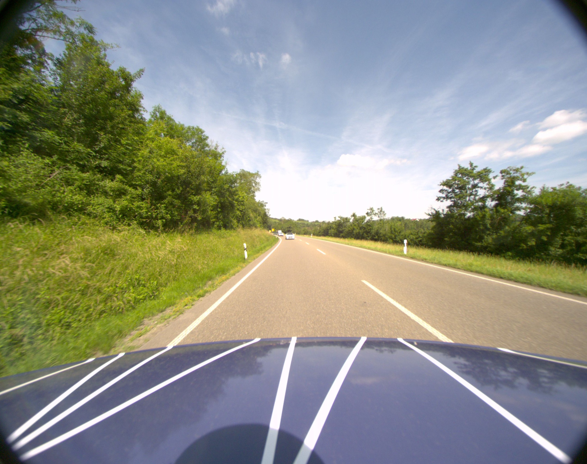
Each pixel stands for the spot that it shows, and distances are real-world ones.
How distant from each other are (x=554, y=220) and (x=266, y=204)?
2257 inches

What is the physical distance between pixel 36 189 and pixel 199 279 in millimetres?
5556

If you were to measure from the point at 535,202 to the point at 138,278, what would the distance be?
2963 cm

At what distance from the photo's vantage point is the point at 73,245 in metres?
4.97

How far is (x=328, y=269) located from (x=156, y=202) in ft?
31.0

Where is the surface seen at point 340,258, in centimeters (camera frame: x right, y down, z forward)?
(280, 146, 1265)

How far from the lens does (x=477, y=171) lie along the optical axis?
25.2m

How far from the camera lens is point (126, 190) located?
352 inches

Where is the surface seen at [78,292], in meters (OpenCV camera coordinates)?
(-4.56, 1.24, 4.36)

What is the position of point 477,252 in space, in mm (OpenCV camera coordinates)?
(22855, 2287, 25715)

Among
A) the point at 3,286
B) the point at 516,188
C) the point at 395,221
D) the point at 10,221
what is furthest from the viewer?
the point at 395,221

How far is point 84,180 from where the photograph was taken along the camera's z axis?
767cm

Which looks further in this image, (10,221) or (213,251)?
(213,251)

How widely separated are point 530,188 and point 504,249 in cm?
660

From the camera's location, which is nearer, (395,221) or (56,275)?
(56,275)

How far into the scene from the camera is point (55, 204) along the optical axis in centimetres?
623

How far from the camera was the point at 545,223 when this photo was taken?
62.0ft

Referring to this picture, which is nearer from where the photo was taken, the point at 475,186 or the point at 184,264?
the point at 184,264

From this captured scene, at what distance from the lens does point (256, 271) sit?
8.84 metres

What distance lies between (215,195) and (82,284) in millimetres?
13170

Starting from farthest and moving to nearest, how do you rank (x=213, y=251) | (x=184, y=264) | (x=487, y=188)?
(x=487, y=188) → (x=213, y=251) → (x=184, y=264)

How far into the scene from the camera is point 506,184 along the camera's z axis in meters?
22.7

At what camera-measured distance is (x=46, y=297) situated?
4.02 meters
